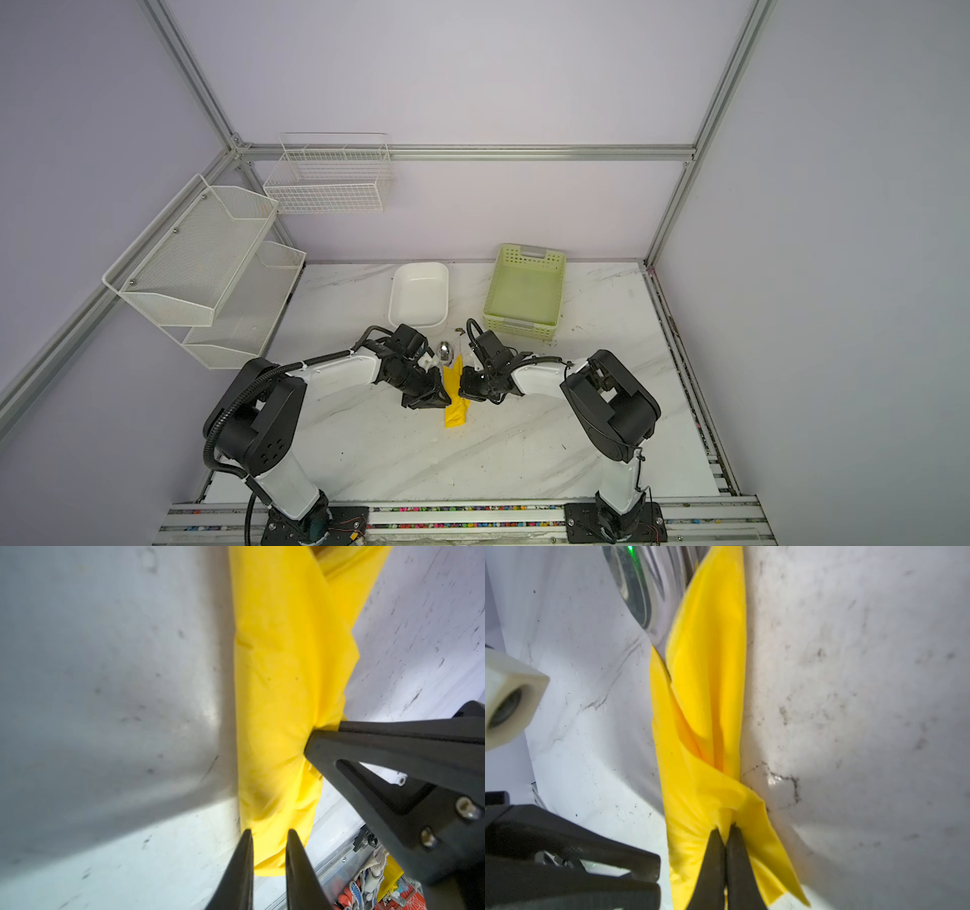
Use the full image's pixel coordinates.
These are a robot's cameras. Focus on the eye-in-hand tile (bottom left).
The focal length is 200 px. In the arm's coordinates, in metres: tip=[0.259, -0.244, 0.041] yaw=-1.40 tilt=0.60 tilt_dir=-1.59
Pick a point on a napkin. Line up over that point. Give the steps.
Napkin: at (285, 672)
Where the gripper would land: (257, 823)
Gap right in the image ≈ 0.013 m
Gap up in the image ≈ 0.070 m
Image right, in the arm's axes = (cos(yaw), sin(yaw)) = (cos(-1.40), sin(-1.40)) = (0.170, -0.985)
Image up, in the arm's axes = (-sin(yaw), cos(yaw)) = (0.985, 0.170)
Move = gap right · image right + gap up · image up = 0.013 · (0.170, -0.985) + 0.070 · (0.985, 0.170) = (0.071, -0.001) m
Target = tip + move = (0.259, -0.244) + (0.071, -0.001) = (0.330, -0.245) m
Length of the move = √(0.071² + (-0.001)²) = 0.071 m
Lined up before the move (within 0.02 m)? 0.071 ≥ 0.02, so no
